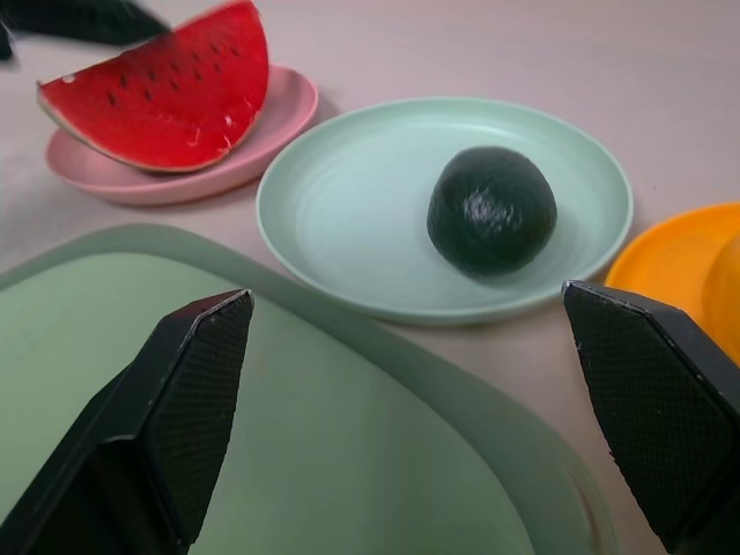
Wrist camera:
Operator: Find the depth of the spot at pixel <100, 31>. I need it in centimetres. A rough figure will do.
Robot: 24 cm.
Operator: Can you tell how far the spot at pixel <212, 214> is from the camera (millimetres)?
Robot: 271 mm.
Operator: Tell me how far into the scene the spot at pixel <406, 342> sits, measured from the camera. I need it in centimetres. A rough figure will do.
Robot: 19 cm.
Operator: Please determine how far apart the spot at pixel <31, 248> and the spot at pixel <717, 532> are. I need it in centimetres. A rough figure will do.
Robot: 33 cm.
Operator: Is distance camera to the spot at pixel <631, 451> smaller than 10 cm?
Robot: Yes.
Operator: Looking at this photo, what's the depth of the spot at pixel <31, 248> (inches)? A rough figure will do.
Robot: 11 in.
